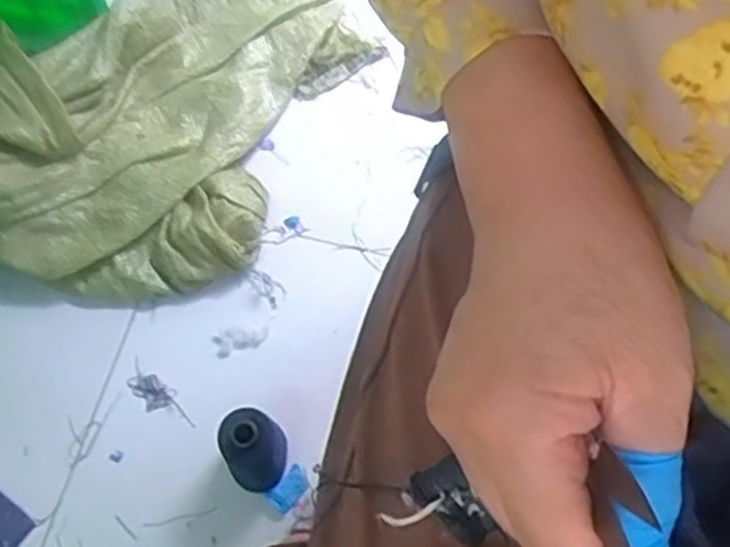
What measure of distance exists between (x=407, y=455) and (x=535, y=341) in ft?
0.386

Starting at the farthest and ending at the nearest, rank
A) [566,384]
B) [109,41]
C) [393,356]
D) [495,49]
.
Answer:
[109,41], [393,356], [495,49], [566,384]

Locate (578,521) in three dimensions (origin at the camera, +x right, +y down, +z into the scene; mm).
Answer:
(55, 65, 208)

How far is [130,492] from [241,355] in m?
0.175

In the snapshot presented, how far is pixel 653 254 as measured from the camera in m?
0.224

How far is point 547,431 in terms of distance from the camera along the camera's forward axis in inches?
8.07

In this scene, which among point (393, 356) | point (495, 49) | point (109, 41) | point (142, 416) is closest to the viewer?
point (495, 49)

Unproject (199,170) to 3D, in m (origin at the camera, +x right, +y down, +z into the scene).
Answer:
(-0.189, -0.118, 0.883)

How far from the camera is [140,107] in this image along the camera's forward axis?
93.9 cm

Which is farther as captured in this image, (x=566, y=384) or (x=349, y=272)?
(x=349, y=272)

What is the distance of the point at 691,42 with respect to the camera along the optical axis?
0.183 meters

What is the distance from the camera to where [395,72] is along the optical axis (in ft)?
3.270

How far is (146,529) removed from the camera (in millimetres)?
765

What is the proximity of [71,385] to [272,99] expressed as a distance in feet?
1.343

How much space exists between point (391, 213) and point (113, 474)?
414mm

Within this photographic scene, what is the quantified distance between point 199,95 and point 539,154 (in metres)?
0.769

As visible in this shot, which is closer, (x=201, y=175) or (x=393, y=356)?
(x=393, y=356)

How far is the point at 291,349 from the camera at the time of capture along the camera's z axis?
0.841m

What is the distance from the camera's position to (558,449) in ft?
0.677

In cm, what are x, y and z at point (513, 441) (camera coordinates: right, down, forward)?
(3.9, 4.4, 20.6)

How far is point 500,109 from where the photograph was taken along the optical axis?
256mm

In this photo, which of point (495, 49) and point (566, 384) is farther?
point (495, 49)

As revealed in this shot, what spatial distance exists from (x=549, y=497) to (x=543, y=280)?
5.8cm
